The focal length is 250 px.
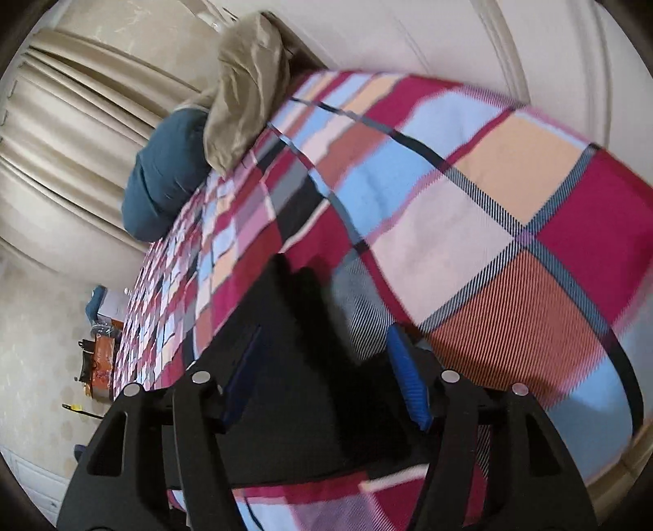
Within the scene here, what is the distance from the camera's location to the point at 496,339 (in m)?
0.084

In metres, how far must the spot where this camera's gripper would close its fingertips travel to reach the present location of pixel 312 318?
0.031

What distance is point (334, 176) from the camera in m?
0.200

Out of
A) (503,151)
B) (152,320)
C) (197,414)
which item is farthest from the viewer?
(152,320)

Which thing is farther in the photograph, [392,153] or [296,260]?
[296,260]

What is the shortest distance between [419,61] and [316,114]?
0.541ft

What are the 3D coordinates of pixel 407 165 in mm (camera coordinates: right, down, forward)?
(52, -63, 147)

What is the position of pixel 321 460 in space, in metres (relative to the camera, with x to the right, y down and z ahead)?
(-0.003, 0.111, 0.110)

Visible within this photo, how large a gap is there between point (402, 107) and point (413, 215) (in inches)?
4.27

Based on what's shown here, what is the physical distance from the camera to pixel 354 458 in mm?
101

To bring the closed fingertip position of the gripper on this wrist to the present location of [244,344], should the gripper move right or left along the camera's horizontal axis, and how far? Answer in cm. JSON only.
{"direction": "left", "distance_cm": 3.3}

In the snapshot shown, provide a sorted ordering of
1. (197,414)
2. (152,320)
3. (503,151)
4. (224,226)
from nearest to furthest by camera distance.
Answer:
(197,414), (503,151), (224,226), (152,320)

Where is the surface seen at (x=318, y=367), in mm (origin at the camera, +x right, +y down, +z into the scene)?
(-4, 61, 139)

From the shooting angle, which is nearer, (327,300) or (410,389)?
(410,389)

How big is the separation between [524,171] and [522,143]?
0.83 inches

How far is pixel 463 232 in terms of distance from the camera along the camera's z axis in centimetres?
11.0

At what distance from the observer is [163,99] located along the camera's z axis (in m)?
1.052

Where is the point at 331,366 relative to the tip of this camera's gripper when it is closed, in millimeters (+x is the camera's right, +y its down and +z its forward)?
(2, 22, 6)

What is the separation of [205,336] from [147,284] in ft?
2.872

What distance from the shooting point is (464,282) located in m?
0.102

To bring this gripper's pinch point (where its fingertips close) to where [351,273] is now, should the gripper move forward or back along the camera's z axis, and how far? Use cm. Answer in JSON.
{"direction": "forward", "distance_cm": 2.3}

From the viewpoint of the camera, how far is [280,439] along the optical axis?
0.425ft

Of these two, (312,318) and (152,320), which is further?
(152,320)

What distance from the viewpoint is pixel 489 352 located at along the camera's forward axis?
0.083 metres

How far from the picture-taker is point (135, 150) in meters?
1.183

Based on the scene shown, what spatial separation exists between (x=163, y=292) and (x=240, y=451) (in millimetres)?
620

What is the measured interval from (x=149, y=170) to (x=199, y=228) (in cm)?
43.2
